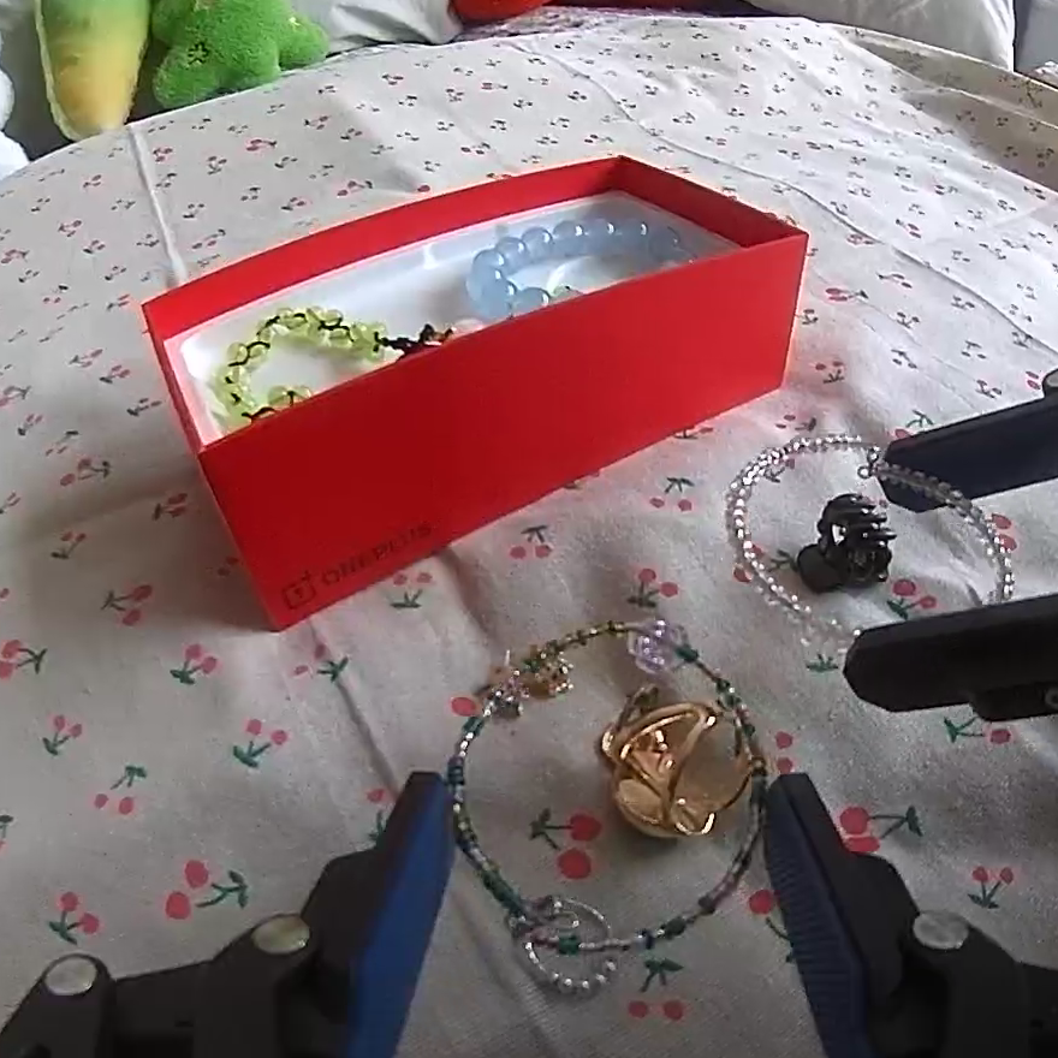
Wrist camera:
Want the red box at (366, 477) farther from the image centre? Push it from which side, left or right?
right
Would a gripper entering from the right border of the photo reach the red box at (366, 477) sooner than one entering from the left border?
no
